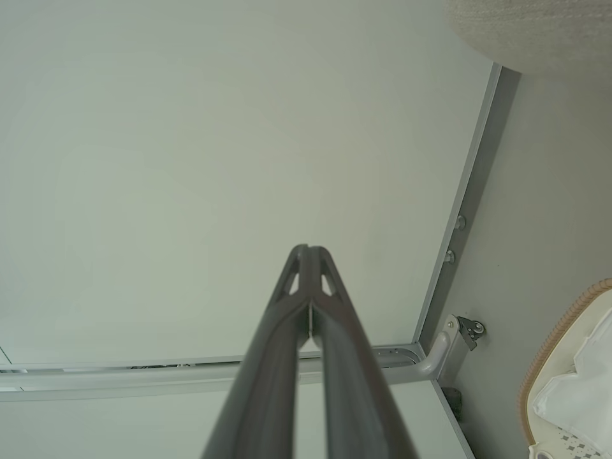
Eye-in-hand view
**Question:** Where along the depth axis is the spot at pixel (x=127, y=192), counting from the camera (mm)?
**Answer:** About 610 millimetres

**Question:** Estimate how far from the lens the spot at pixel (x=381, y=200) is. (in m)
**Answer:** About 0.699 metres

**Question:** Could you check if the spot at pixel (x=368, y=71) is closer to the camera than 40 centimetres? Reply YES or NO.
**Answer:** NO

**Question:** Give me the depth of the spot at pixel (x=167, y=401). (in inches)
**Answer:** About 28.4 inches

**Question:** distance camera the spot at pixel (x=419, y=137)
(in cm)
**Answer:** About 63.5 centimetres

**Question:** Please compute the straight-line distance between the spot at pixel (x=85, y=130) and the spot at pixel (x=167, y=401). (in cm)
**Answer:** About 61.5 centimetres

